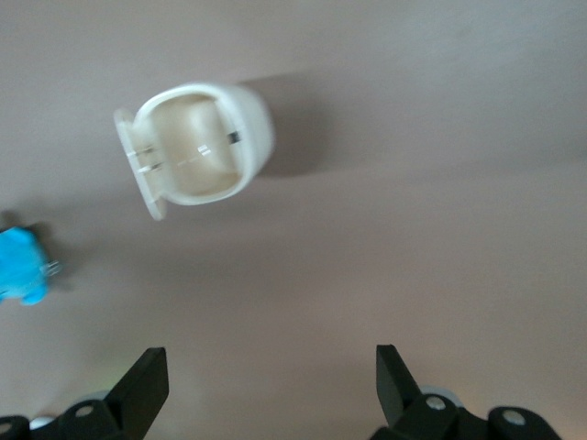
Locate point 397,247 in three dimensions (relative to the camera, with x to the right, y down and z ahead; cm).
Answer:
(15.4, 4.2, 54.5)

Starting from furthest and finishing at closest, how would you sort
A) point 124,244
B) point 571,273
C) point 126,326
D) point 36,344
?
point 36,344, point 126,326, point 124,244, point 571,273

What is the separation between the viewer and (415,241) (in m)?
0.536

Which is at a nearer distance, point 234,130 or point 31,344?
point 234,130

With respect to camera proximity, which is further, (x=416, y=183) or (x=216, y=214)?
(x=216, y=214)

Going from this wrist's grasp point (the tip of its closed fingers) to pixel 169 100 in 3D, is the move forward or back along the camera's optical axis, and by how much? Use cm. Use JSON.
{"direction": "forward", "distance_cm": 24.3}

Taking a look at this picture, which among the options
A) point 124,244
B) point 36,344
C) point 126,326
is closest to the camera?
point 124,244

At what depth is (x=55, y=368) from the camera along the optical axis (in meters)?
0.801

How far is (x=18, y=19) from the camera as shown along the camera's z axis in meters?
0.508

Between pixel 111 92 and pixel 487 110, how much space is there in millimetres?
532

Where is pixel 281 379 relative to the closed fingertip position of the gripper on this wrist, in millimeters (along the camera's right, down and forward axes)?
(-23, 258, 536)

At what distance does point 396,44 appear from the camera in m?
0.440

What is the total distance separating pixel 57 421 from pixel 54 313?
0.790 m

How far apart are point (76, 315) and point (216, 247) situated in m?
0.374

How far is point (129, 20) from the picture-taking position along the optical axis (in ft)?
1.582

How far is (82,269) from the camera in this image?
672 millimetres

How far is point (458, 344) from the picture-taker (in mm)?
593

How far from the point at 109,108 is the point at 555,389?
2.821ft

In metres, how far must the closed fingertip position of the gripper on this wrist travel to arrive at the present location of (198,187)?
0.326

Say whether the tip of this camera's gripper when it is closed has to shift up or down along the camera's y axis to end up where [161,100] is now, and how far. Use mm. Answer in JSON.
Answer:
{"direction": "up", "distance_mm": 182}

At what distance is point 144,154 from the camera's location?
0.398 m

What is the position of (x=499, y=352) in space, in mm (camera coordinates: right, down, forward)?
(338, 221, 586)

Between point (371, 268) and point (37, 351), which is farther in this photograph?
point (37, 351)

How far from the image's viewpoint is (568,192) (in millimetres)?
473

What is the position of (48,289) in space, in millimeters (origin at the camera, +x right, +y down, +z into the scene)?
(-502, 138, 704)

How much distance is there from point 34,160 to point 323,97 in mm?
501

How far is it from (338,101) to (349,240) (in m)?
0.209
